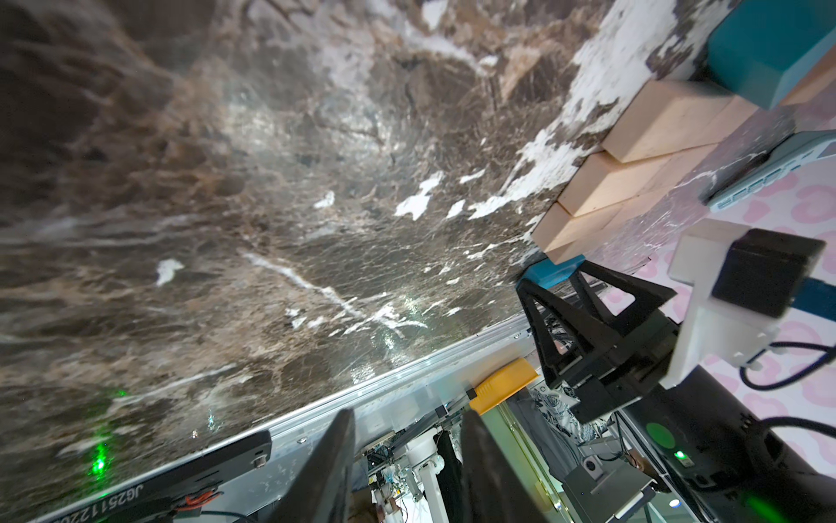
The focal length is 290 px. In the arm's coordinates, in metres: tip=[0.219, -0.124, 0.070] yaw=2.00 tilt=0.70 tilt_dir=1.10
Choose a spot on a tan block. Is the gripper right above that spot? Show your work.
Tan block: at (608, 182)
Where the gripper would land: (342, 275)
Gap right in the picture ≈ 0.138 m
Gap up in the picture ≈ 0.003 m
Picture right, in the arm's axes = (cos(yaw), sin(yaw)) = (cos(2.00), sin(2.00)) = (-0.416, 0.909)
Picture up, in the arm's axes = (-sin(yaw), cos(yaw)) = (-0.909, -0.416)
Move = gap right × picture right + gap up × picture up = 0.138 × (-0.416, 0.909) + 0.003 × (-0.909, -0.416) = (-0.060, 0.124) m
Target = tip + move = (0.219, -0.124) + (-0.060, 0.124) = (0.159, 0.000) m
Distance to move = √((-0.060)² + 0.124²) = 0.138 m
Lined up (within 0.02 m)? 0.138 ≥ 0.02, so no
